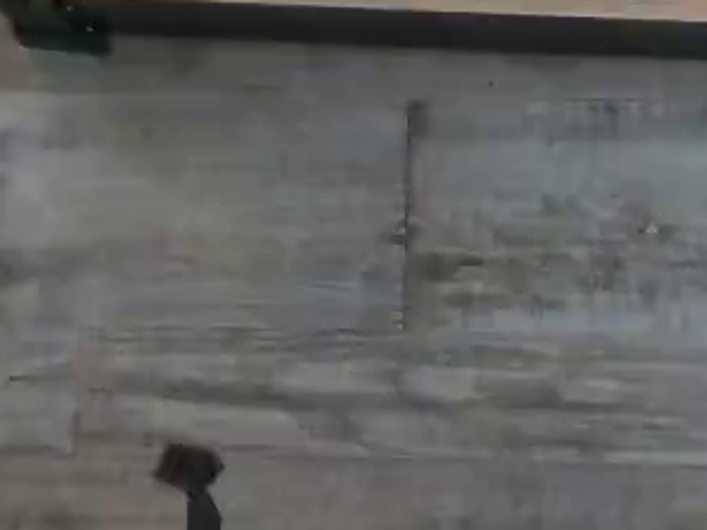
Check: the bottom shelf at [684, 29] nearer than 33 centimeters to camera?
Nope.
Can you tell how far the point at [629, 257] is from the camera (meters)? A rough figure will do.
0.79 meters, roughly.
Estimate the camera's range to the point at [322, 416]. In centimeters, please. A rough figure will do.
80 centimeters, roughly.
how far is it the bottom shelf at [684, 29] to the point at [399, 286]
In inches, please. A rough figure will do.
It's about 8 inches.
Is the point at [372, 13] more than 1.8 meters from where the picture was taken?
Nope.
